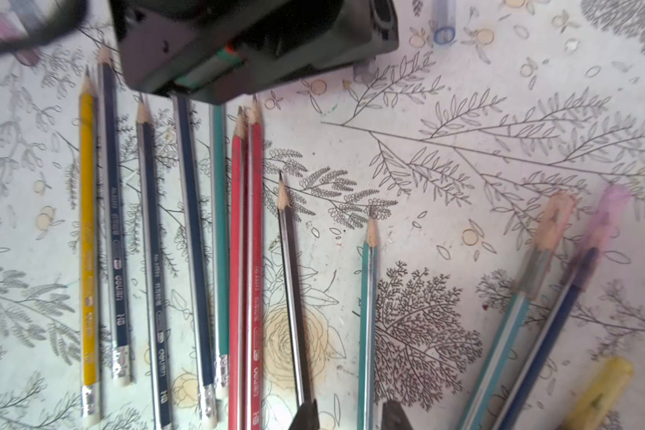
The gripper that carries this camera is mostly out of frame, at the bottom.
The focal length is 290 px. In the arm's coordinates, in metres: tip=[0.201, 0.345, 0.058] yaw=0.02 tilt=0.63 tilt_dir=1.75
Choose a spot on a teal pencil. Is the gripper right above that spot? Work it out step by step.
Teal pencil: at (366, 338)
Going straight down, the gripper lands at: (360, 387)
Offset right in the picture ≈ 0.003 m
Offset up in the picture ≈ 0.021 m
Picture right, in the arm's axes = (cos(yaw), sin(yaw)) = (cos(0.02), sin(0.02)) = (1.000, 0.020)
Picture up, in the arm's axes = (-sin(yaw), cos(yaw)) = (-0.020, 1.000)
Move = offset right × picture right + offset up × picture up = 0.003 × (1.000, 0.020) + 0.021 × (-0.020, 1.000) = (0.003, 0.021) m
Target = tip + move = (0.201, 0.345) + (0.003, 0.021) = (0.204, 0.366) m
Length of the move = √(0.003² + 0.021²) = 0.021 m
Lined up (within 0.02 m)? 0.021 ≥ 0.02, so no
